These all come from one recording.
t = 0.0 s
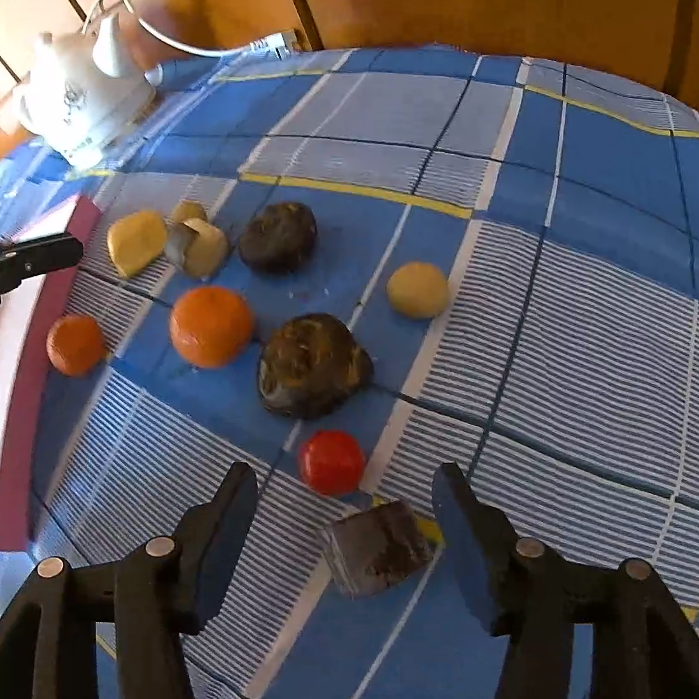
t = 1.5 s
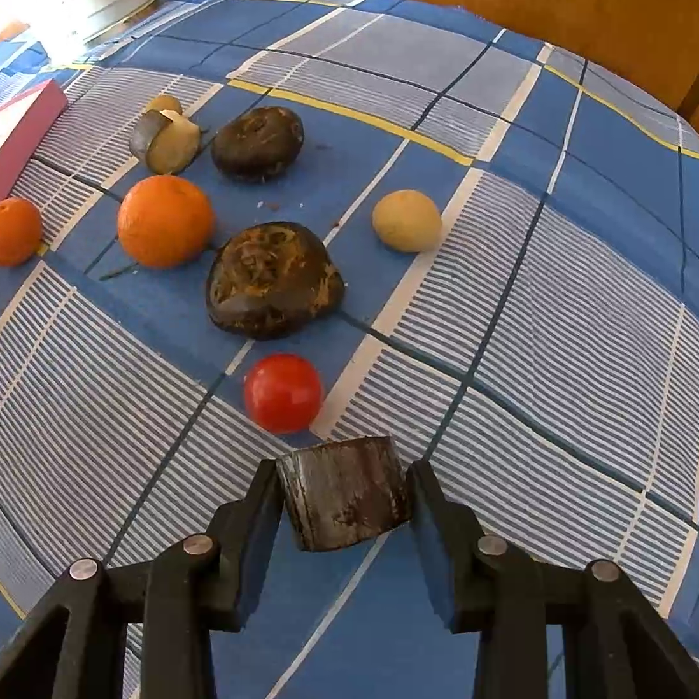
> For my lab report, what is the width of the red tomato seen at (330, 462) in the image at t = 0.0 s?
27 mm.
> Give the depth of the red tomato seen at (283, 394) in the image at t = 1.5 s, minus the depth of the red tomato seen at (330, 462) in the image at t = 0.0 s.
-24 mm.
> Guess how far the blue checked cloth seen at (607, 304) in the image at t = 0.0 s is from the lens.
156 mm.
